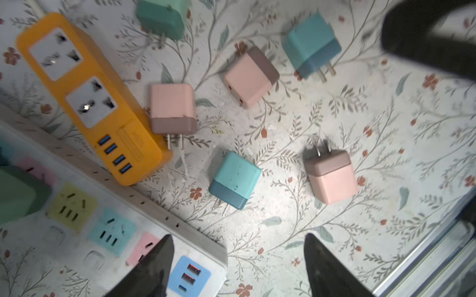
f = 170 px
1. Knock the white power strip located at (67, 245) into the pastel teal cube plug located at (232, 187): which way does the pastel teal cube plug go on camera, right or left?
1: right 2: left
1
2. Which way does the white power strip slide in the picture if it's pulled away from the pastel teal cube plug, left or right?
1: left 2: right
1
